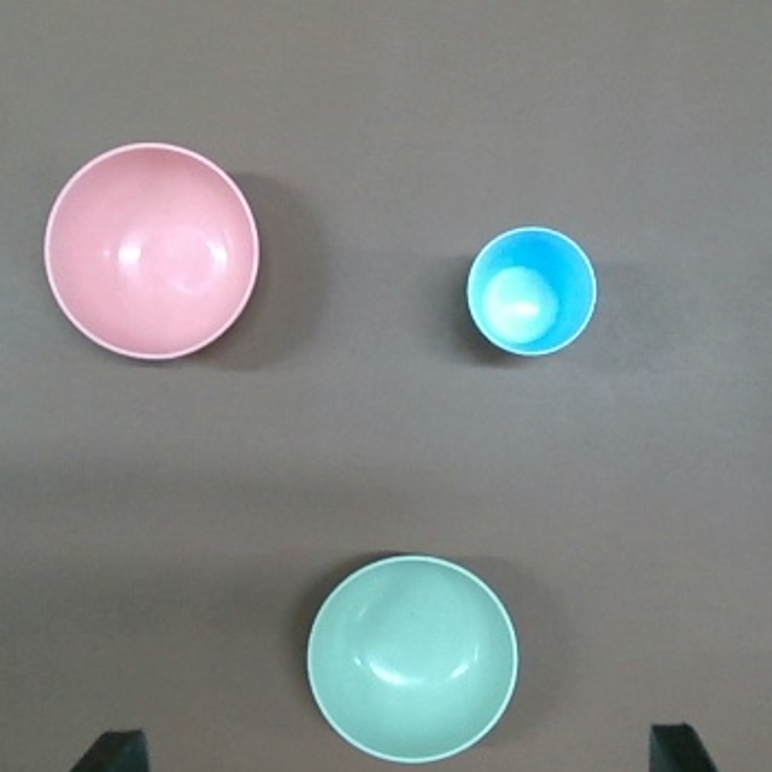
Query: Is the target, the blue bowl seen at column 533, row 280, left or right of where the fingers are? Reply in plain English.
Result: Right for the blue bowl seen at column 533, row 280.
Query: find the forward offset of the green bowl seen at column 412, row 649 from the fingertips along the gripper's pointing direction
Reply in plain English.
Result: 404 mm in the pointing direction.
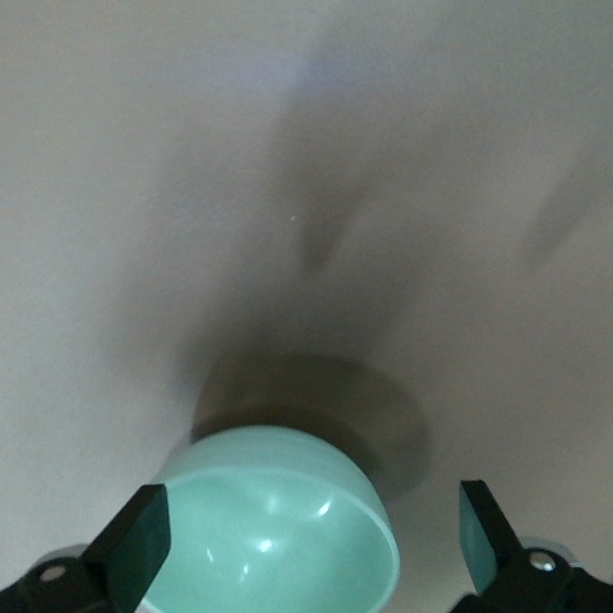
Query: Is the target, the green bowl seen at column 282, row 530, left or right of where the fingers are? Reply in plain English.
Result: Left for the green bowl seen at column 282, row 530.
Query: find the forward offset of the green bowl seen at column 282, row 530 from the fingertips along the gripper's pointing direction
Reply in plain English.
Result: 94 mm in the pointing direction.
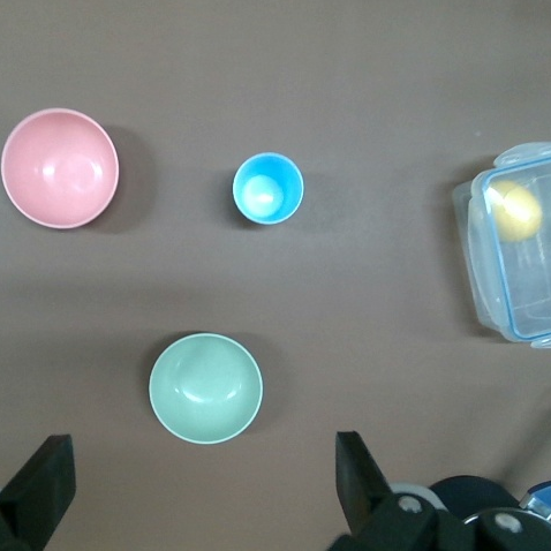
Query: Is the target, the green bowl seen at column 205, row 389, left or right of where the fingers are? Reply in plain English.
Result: Left for the green bowl seen at column 205, row 389.
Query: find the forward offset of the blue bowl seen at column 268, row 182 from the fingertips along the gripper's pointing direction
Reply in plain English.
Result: 402 mm in the pointing direction.
